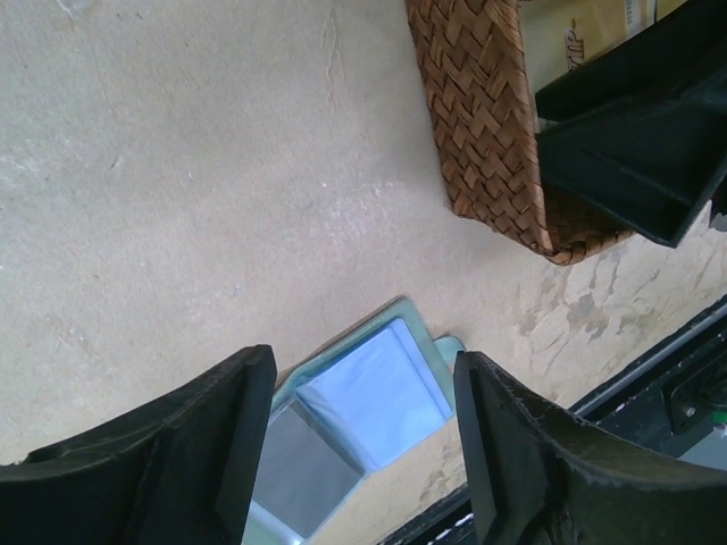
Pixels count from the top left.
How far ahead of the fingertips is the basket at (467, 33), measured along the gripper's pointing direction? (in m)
0.110 m
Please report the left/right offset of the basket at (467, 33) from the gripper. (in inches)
right: 1.5 in
